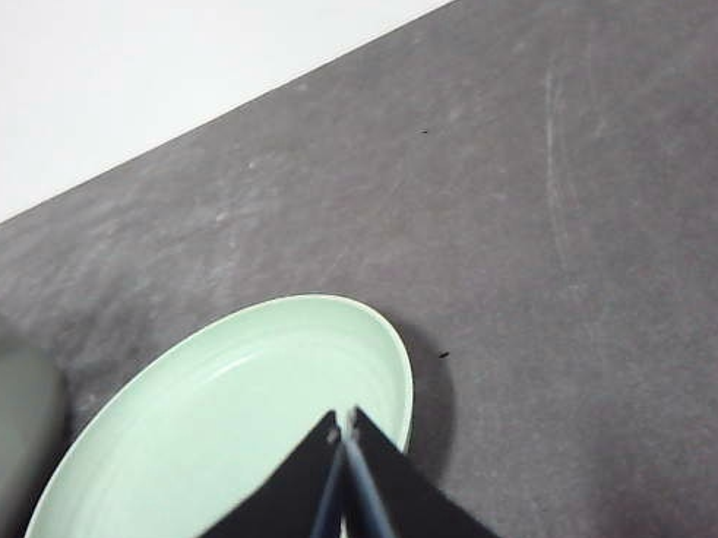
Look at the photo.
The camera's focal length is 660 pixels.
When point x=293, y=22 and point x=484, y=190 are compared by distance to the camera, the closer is point x=484, y=190.
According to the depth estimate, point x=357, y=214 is 45.6 cm from the camera.
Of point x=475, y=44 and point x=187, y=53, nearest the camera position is point x=475, y=44.
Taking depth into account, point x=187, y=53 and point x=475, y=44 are 33.6 cm apart.
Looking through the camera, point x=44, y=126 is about 80.6 cm away.
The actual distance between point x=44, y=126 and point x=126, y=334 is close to 45.1 cm.
